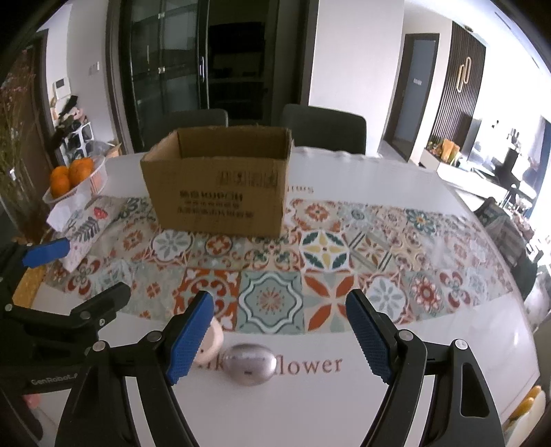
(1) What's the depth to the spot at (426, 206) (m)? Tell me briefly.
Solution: The z-distance from the camera to the spot at (426, 206) is 0.493 m.
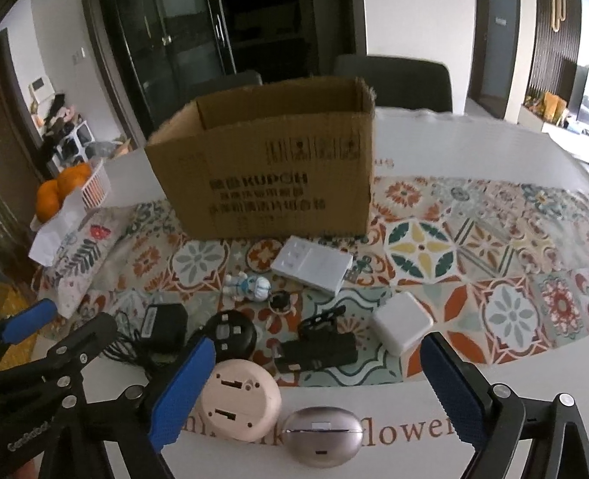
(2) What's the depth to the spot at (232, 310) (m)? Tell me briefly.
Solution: The z-distance from the camera to the spot at (232, 310) is 0.245 m.
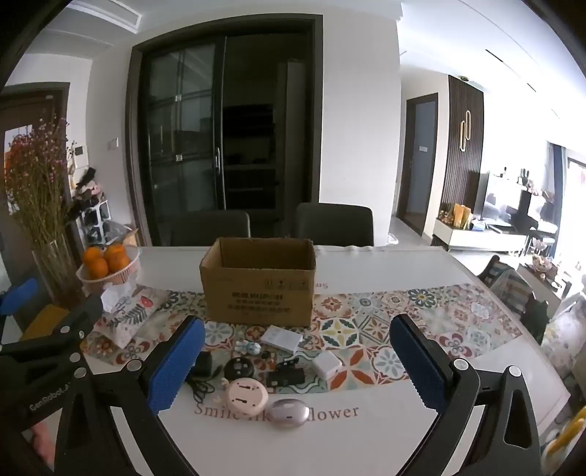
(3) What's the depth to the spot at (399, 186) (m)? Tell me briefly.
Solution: The z-distance from the camera to the spot at (399, 186) is 3.519 m.
